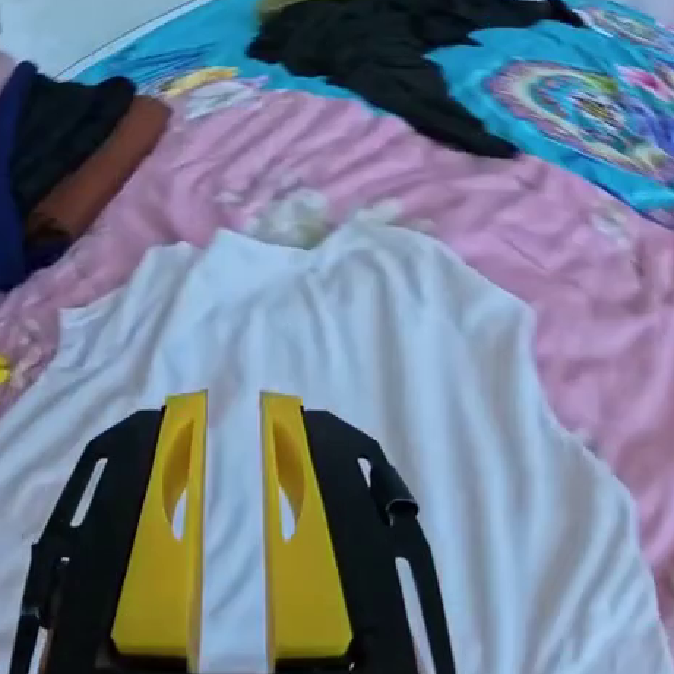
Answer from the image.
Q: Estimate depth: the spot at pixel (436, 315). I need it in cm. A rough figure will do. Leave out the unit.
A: 26
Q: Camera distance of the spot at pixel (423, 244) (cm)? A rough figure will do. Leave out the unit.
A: 29
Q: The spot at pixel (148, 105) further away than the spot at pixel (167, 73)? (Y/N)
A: N.
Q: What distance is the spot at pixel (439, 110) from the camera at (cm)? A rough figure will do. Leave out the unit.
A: 41
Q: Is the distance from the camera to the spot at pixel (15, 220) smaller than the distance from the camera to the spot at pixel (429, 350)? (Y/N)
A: N.
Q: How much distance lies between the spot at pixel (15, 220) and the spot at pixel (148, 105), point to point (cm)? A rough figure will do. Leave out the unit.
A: 24
